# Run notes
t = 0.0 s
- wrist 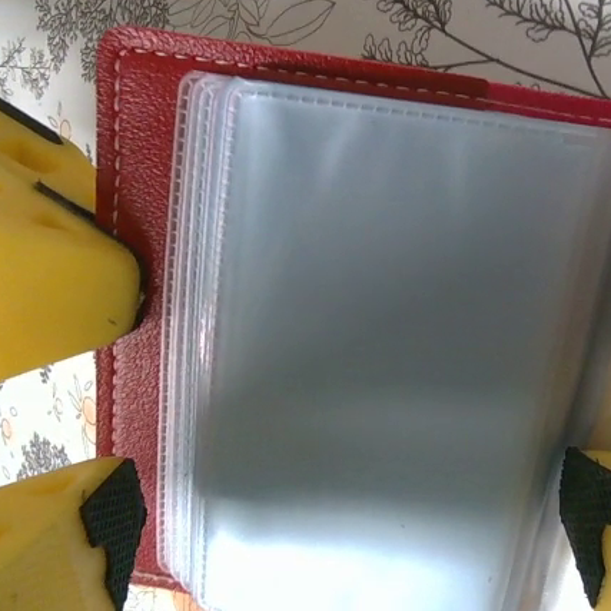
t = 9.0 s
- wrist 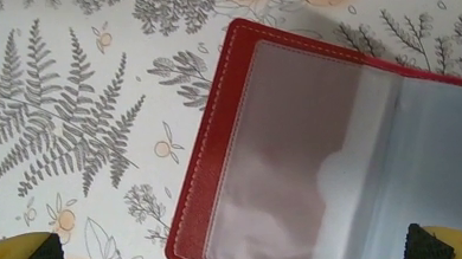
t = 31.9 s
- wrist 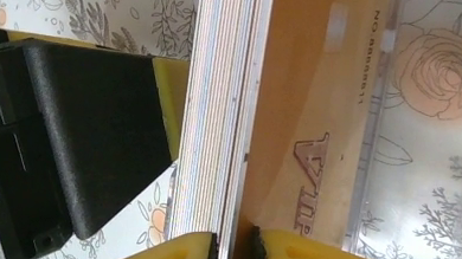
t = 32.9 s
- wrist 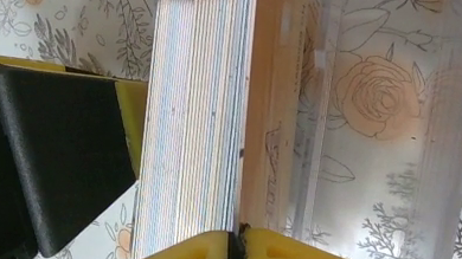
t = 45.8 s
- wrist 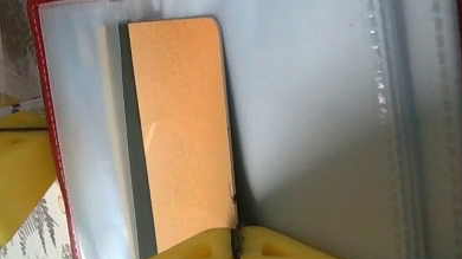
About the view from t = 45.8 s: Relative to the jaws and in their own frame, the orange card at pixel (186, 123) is one centimetre left, two centimetres up and one centimetre forward.
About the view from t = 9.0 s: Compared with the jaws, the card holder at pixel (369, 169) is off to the right.
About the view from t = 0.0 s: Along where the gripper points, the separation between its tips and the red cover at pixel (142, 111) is two centimetres.
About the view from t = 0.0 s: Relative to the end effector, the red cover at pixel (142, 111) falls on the left.
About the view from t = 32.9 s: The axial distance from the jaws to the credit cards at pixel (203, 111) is three centimetres.
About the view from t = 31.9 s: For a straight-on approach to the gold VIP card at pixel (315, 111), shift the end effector two centimetres right and two centimetres up.
